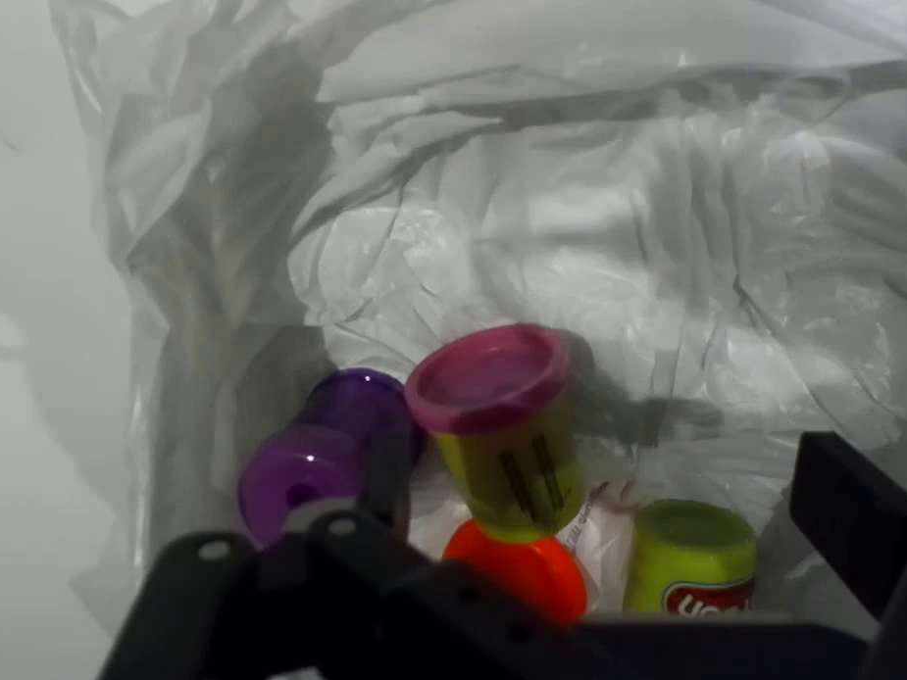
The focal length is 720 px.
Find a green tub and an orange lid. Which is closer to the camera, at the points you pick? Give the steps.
Green tub: pixel (691, 558), depth ≈ 21.8 cm
Orange lid: pixel (538, 577), depth ≈ 24.1 cm
Comparison: 21.8 < 24.1
Closer to the camera: green tub
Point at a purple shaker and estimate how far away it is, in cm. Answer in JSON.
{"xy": [294, 460], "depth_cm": 20.5}
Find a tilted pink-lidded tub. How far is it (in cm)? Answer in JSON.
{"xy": [515, 441], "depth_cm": 19.8}
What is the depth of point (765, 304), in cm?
21.6
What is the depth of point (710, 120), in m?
0.198
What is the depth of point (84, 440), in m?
0.293
